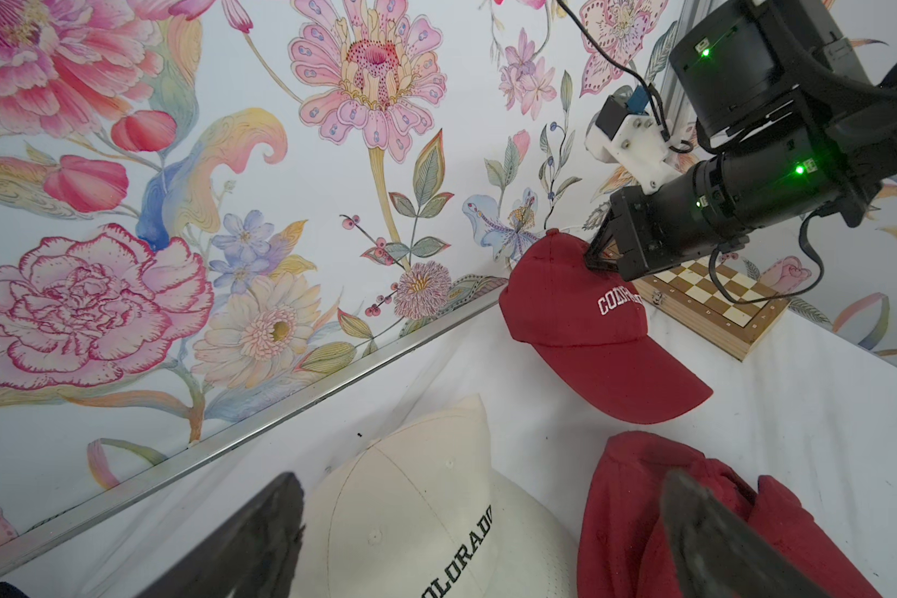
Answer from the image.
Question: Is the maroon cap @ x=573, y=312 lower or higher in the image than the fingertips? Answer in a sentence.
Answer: In the image, the maroon cap @ x=573, y=312 appears higher than the fingertips.

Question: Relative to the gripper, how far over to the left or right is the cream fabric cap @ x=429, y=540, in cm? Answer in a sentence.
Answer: The arm's lateral step to align the jaws with the cream fabric cap @ x=429, y=540 is 3.6 centimetres left.

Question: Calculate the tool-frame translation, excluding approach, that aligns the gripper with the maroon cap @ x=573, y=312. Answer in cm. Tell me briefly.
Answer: It's 8.7 centimetres right and 9.4 centimetres down.

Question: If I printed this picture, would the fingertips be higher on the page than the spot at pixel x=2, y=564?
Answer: Yes.

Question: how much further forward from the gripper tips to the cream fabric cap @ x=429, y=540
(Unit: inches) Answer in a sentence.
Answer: Depth-wise, along the approach, the cream fabric cap @ x=429, y=540 lies in front of the fingers by 3.2 inches.

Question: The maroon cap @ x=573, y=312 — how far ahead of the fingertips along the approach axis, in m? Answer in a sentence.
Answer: Along the gripper's pointing direction, the maroon cap @ x=573, y=312 lies ahead of the fingertips by 0.245 metres.

